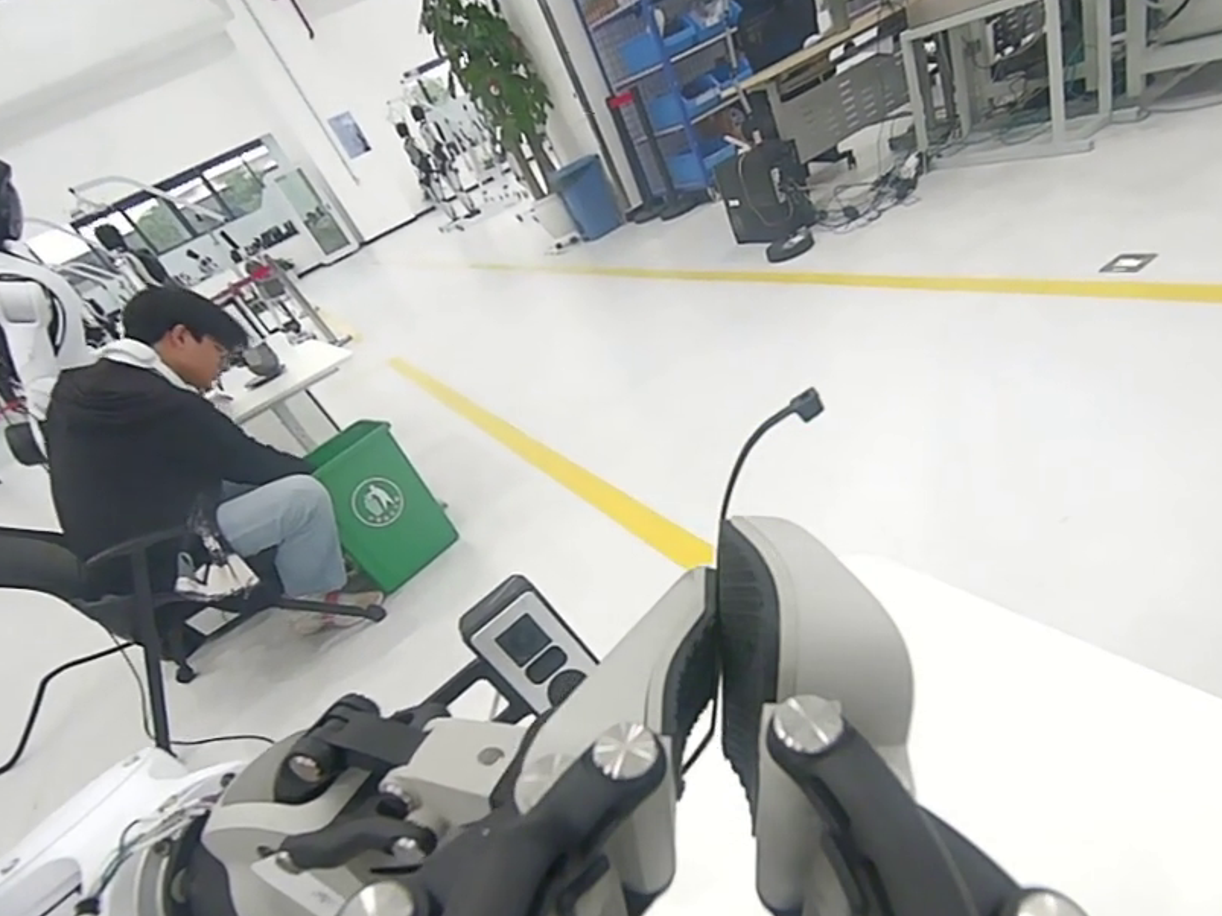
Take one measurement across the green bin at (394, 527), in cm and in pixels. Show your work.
True span ≈ 49.1 cm
Edges: (334, 438), (419, 570)
Span in the image = sqrt((419 - 334)^2 + (570 - 438)^2) = 157 px
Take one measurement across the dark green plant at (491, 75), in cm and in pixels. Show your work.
True span ≈ 53.3 cm
Edges: (462, 93), (528, 55)
Span in the image = sqrt((528 - 462)^2 + (93 - 55)^2) = 76 px
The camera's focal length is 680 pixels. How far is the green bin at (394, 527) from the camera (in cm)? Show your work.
Depth = focal length * true span / span in the image = 680 * 49.1 / 157 = 212.7 cm
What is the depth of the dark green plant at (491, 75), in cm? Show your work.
Depth = focal length * true span / span in the image = 680 * 53.3 / 76 = 476.9 cm
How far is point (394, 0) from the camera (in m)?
5.699
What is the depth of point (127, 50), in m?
5.183
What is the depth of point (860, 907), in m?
0.075
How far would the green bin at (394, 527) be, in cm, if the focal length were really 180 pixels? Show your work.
Depth = focal length * true span / span in the image = 180 * 49.1 / 157 = 56.3 cm
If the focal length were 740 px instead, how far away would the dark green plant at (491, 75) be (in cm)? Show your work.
Depth = focal length * true span / span in the image = 740 * 53.3 / 76 = 519.0 cm
